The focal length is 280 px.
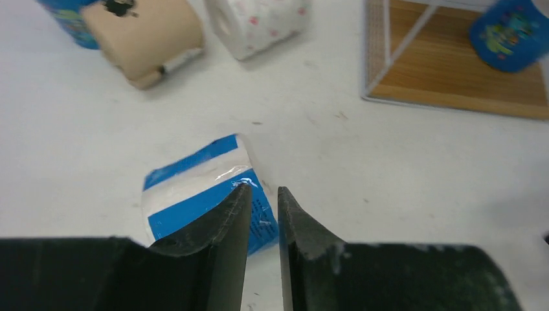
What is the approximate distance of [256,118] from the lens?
1.326 feet

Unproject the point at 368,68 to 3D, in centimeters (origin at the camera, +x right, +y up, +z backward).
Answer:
(14.6, 13.9, -42.9)

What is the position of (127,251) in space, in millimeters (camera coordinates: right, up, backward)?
(-18, -11, -34)

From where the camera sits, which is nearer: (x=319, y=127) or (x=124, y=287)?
(x=124, y=287)

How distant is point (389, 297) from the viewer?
0.029m

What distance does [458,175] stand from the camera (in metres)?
0.402

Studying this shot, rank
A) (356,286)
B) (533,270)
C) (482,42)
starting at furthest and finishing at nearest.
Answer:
(482,42) > (533,270) > (356,286)

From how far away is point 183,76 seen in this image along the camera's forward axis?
1.359 ft

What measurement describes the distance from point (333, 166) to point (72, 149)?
35.4 centimetres

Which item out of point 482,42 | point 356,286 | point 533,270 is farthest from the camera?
point 482,42

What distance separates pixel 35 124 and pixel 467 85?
24.89 inches

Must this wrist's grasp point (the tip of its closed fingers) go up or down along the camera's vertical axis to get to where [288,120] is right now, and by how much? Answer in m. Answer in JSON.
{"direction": "up", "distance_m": 0.072}

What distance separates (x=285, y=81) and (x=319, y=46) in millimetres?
88

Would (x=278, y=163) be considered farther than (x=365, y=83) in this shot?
No

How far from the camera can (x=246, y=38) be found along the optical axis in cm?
35.9

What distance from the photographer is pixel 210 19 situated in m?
0.412

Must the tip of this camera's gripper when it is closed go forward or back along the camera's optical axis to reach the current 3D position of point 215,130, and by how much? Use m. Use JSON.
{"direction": "forward", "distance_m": 0.245}

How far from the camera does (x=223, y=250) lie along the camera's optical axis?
0.250 ft

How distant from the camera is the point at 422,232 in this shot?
37.5 cm

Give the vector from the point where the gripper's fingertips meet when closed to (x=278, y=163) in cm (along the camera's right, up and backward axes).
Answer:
(1.3, 1.1, -23.8)

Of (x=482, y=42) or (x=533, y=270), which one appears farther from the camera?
(x=482, y=42)

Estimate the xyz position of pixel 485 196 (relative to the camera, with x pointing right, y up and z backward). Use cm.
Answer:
(30.3, -5.4, -39.5)

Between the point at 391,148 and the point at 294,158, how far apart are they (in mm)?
144

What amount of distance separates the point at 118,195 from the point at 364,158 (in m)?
0.337

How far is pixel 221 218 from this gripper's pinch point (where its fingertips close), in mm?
55

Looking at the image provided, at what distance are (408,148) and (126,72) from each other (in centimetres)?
39.4

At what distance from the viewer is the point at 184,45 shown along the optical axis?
0.361 metres
